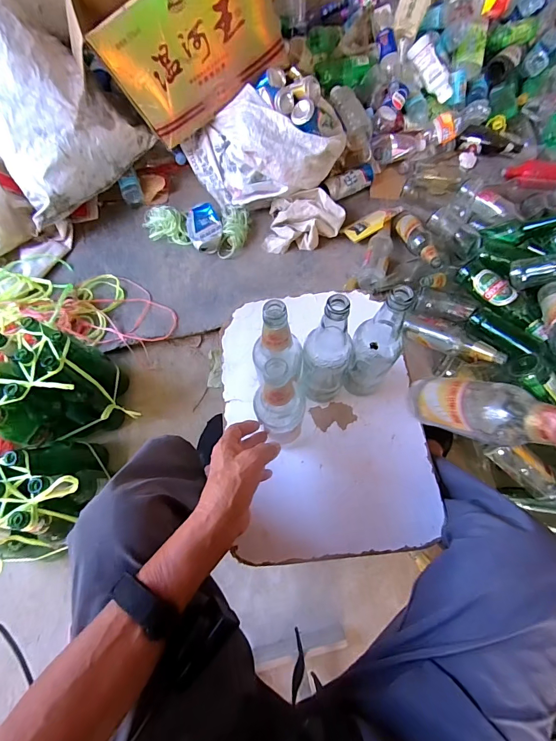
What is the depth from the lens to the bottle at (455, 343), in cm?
87.9
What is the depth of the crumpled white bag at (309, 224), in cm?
104.4
